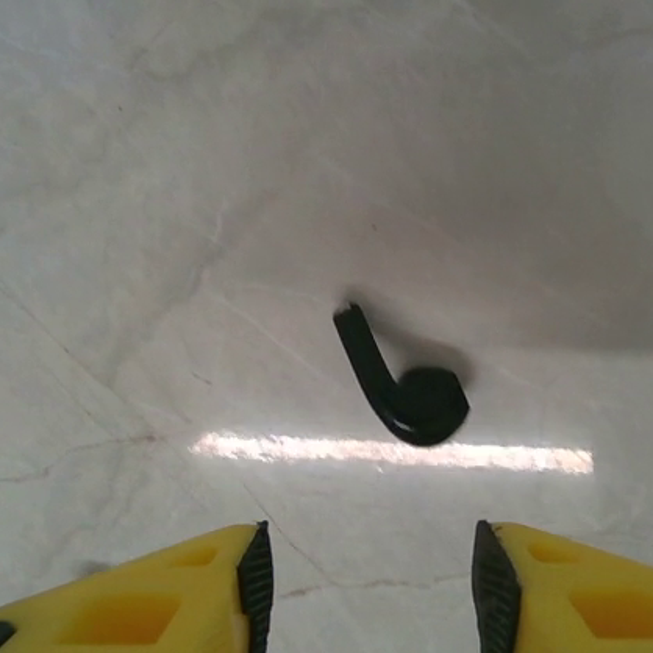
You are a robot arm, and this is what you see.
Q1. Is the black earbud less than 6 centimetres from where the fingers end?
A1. yes

